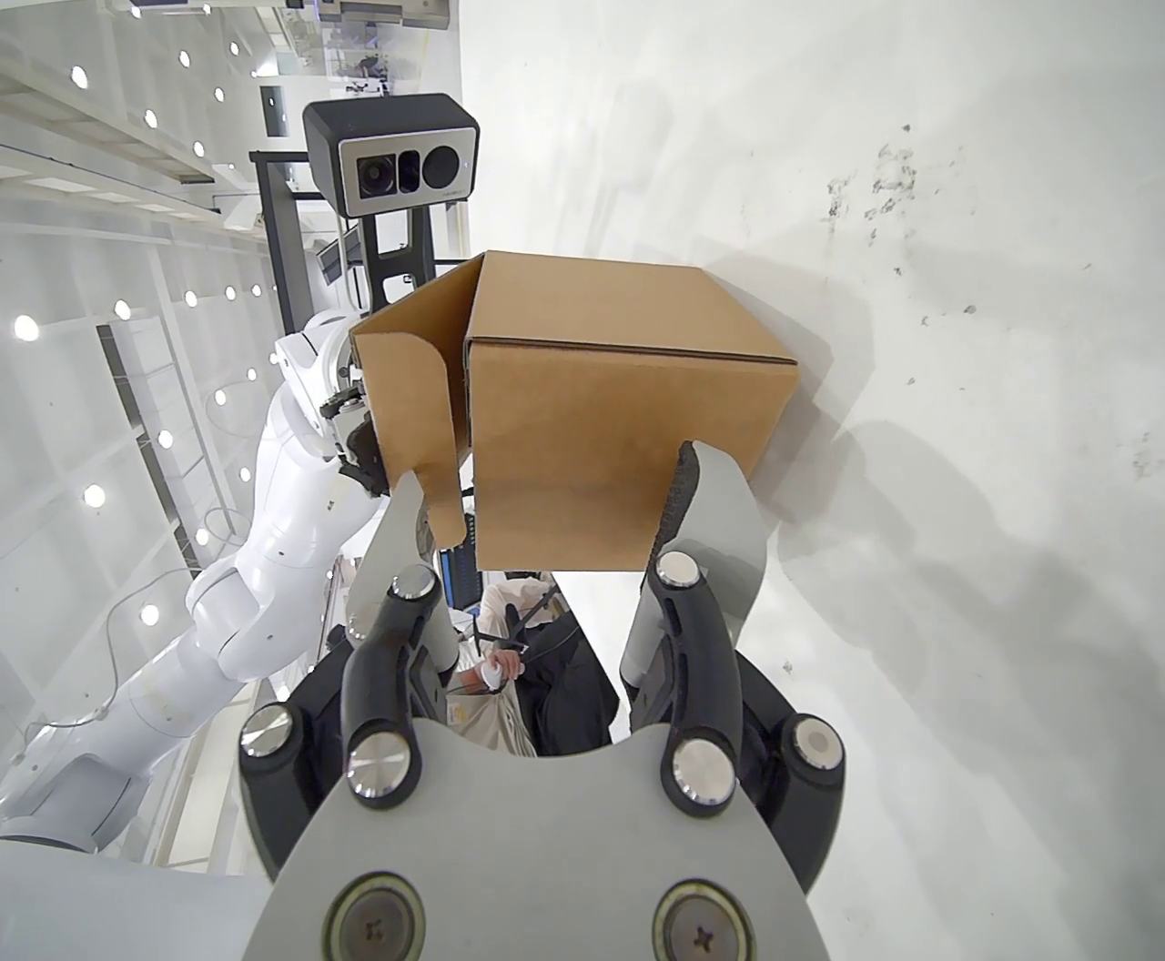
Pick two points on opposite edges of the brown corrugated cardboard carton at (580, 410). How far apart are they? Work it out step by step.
Actual span ≈ 10.7 cm
Edge pixels: (371, 410), (782, 410)
Span in the image = 782 - 371 = 411 px
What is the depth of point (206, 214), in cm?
421.0
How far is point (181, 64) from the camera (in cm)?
377.9
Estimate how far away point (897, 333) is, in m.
0.096
